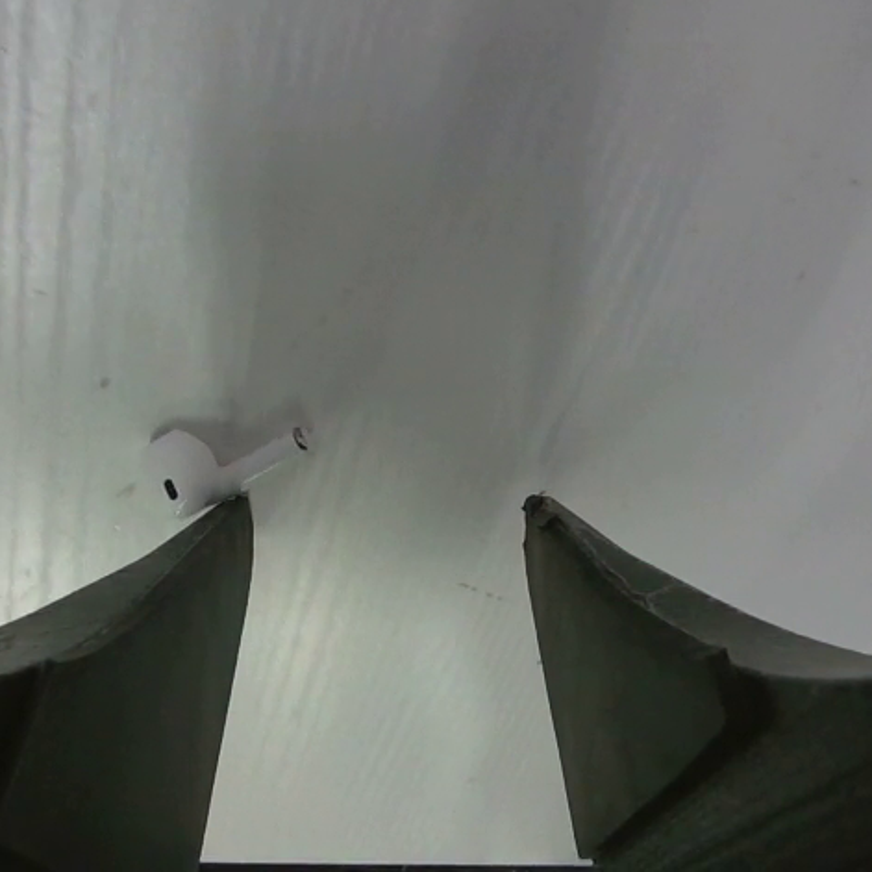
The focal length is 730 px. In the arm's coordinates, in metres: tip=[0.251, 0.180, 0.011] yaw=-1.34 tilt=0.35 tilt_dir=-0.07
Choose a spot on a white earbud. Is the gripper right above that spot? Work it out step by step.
White earbud: pixel (193, 469)
Spot straight below the gripper: (385, 498)
Offset right in the picture ≈ -0.037 m
Offset up in the picture ≈ 0.013 m
Picture right, in the arm's axes = (cos(yaw), sin(yaw)) = (cos(-1.34), sin(-1.34)) = (0.229, -0.973)
Picture up, in the arm's axes = (-sin(yaw), cos(yaw)) = (0.973, 0.229)
Move = offset right · picture right + offset up · picture up = -0.037 · (0.229, -0.973) + 0.013 · (0.973, 0.229) = (0.004, 0.039) m
Target = tip + move = (0.251, 0.180) + (0.004, 0.039) = (0.255, 0.219) m
Length of the move = √(0.004² + 0.039²) = 0.039 m
Lined up (within 0.02 m)? 0.039 ≥ 0.02, so no
